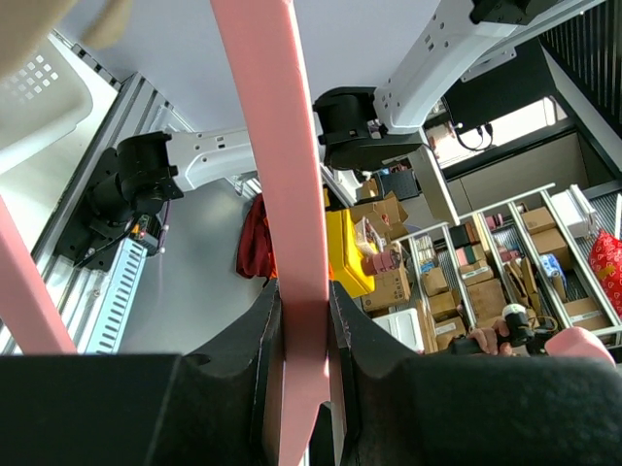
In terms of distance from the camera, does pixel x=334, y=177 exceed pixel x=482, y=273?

no

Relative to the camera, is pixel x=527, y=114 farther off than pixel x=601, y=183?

yes

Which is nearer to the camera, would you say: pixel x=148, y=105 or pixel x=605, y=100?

pixel x=148, y=105

